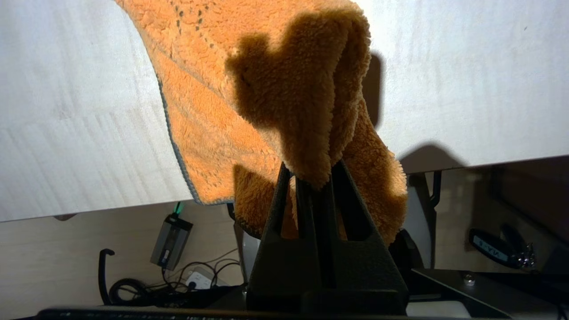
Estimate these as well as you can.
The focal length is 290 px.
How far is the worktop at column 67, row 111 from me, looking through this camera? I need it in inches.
7.7
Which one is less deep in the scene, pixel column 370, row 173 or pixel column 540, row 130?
pixel column 370, row 173
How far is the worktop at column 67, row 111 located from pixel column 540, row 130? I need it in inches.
12.5
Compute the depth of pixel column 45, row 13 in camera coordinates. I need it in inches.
6.9
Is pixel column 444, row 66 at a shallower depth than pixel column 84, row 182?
Yes
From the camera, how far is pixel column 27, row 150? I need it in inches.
8.1
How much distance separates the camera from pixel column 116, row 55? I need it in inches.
7.1
